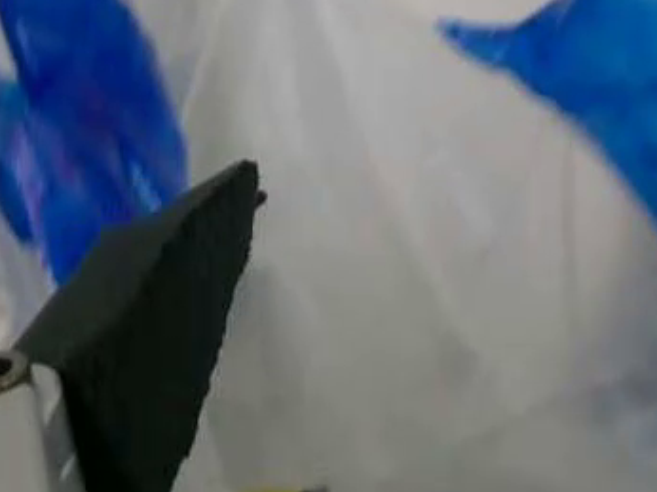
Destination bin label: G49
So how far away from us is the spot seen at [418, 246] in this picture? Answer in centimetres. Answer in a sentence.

Its depth is about 41.1 cm.

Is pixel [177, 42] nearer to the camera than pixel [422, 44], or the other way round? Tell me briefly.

Pixel [177, 42], by the look of it.

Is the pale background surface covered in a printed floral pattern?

No, it is not.

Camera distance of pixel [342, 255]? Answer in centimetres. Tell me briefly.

Maybe 38.1 cm.

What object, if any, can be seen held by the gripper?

No object can be seen held by the visible part of the gripper.

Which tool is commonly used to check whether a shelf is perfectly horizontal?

A spirit level.

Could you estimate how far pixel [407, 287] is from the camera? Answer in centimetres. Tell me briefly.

Around 42.1 cm.

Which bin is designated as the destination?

The designated destination is bin G49.

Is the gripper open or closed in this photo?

This cannot be determined, because only one dark gripper finger is clearly in view.

